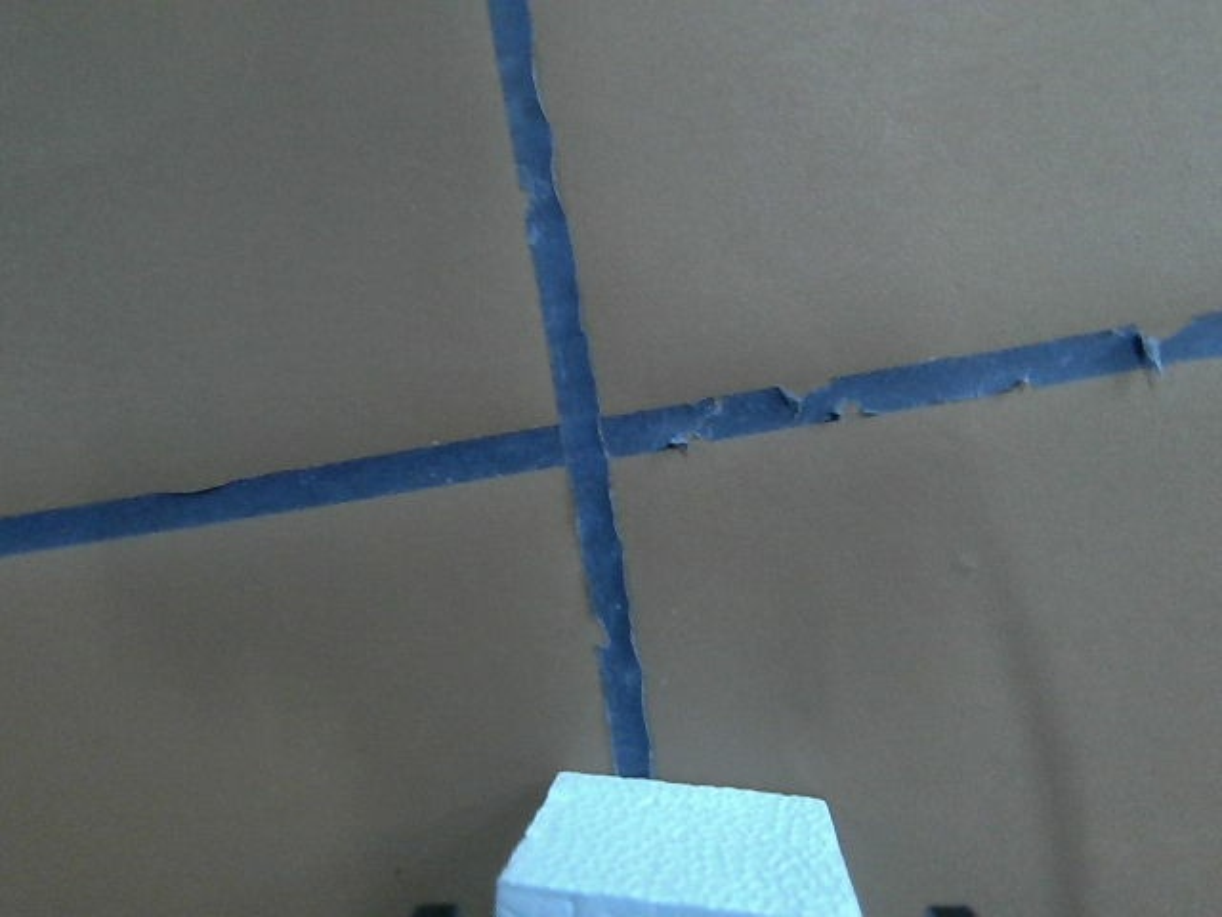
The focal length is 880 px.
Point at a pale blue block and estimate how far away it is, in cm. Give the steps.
Position in the image: (613, 845)
Endpoints: (520, 844), (837, 844)
Apparent size = 837 - 520 = 317 px
Real size ≈ 5.9 cm
Depth = focal length * real size / apparent size = 880 * 5.9 / 317 = 16.4 cm
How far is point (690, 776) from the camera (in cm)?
19.9
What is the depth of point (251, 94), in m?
0.222
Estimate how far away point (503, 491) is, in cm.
20.8
